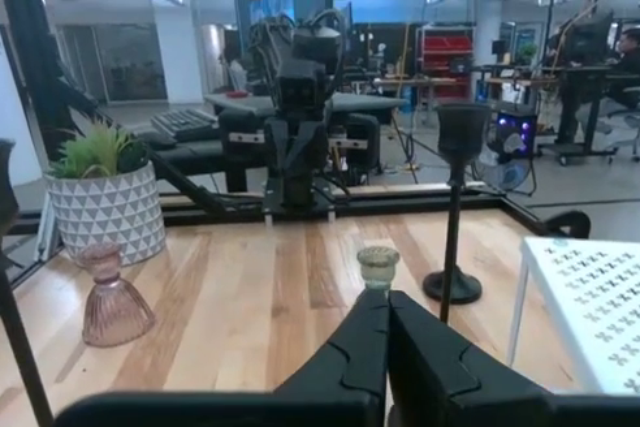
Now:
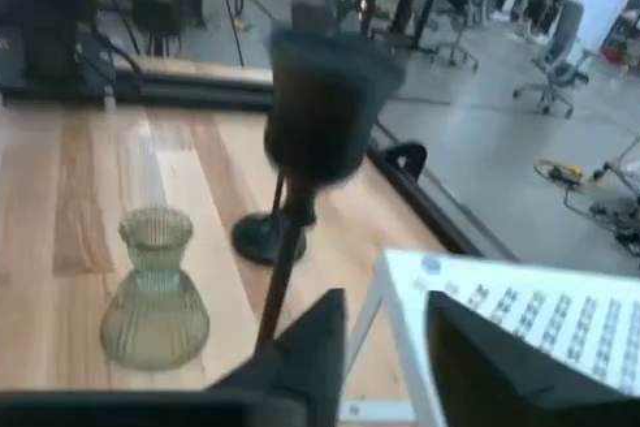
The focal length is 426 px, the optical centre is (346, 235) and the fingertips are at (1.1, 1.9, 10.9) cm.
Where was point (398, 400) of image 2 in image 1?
[571, 388]
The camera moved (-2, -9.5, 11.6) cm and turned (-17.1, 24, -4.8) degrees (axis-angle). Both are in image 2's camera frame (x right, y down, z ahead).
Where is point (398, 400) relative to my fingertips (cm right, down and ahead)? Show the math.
In image 1: (571, 388)
Lens distortion: small
With the camera's turn undone = (571, 388) rotated by (17.1, -24, 4.8) degrees = (361, 253)
Disparity in y = 253 - 400 = -147 px
Pixels from centre = 253 - 235 = 18 px
Depth = (focal length × move down - pixels from centre × move ahead) / disparity = (426 × (-9.5) - 18 × 11.6) / (-147) = (-4047 - 208.8) / (-147) = -4255.8 / (-147) = 29.0 cm
Right of the camera = (x - centre x) × depth / focal length = (398 - 346) × 29.0 / 426 = 3.5 cm
Down from the camera = (y - centre y) × depth / focal length = (400 - 235) × 29.0 / 426 = 11.2 cm
From the fingertips = (right, down, depth) - fingertips = (3.5, 11.2, 29.0) - (1.1, 1.9, 10.9) = (2.4, 9.3, 18.1) cm
If I closed now, would that point be between the fingertips? no
